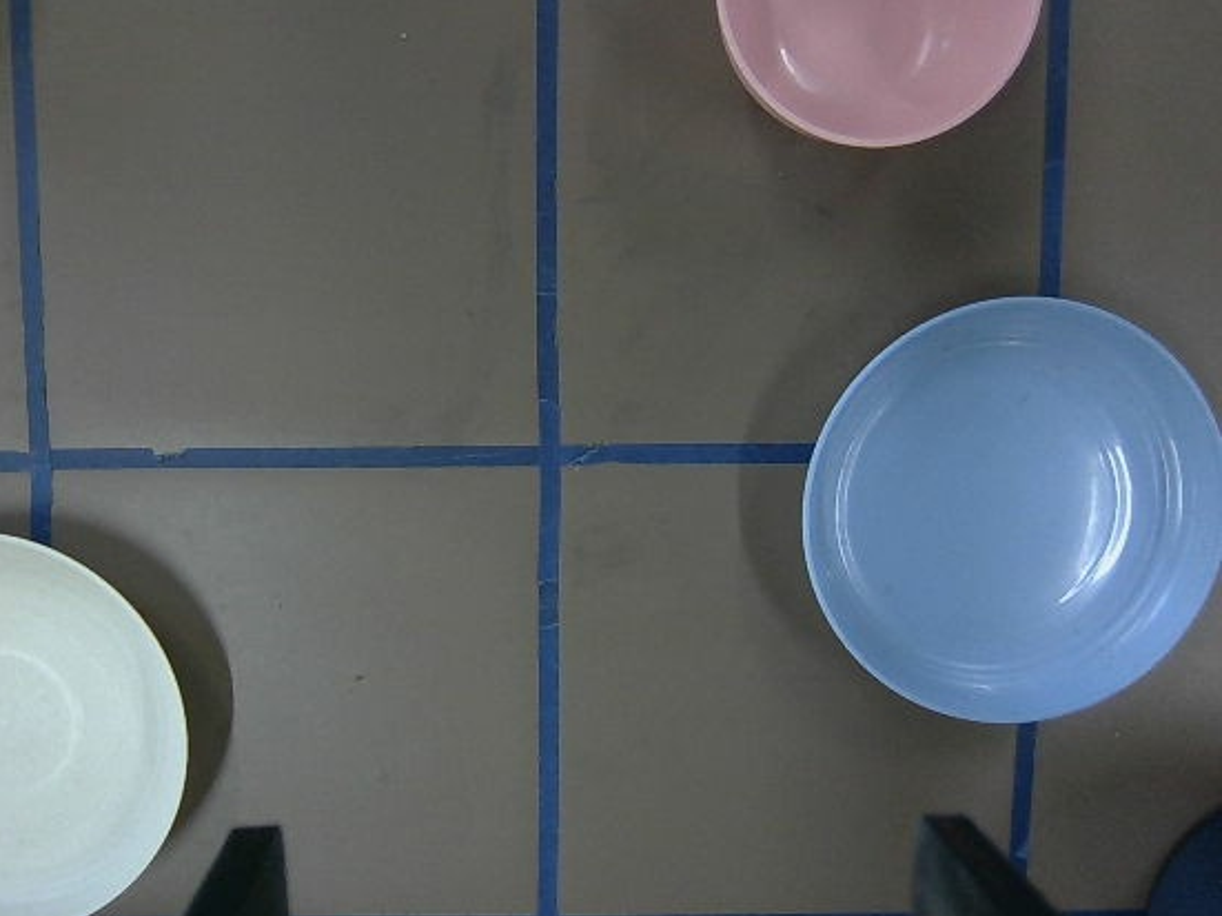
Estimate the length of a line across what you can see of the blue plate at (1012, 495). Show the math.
Real size ≈ 19.9 cm
Edge pixels: (1012, 298), (1012, 719)
Apparent size = 719 - 298 = 421 px
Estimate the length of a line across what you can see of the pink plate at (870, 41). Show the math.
Real size ≈ 12.6 cm
Edge pixels: (726, 43), (1027, 43)
Apparent size = 1027 - 726 = 301 px
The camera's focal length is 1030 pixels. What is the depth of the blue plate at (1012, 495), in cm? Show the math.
Depth = focal length × real size / apparent size = 1030 × 19.9 / 421 = 48.7 cm
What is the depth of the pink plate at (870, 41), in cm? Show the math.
Depth = focal length × real size / apparent size = 1030 × 12.6 / 301 = 43.1 cm
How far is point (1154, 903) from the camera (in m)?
0.518
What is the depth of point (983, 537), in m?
0.500
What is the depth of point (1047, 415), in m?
0.493
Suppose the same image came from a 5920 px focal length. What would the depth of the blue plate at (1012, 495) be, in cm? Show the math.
Depth = focal length × real size / apparent size = 5920 × 19.9 / 421 = 279.8 cm
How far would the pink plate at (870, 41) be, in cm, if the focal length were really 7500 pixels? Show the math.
Depth = focal length × real size / apparent size = 7500 × 12.6 / 301 = 314.0 cm
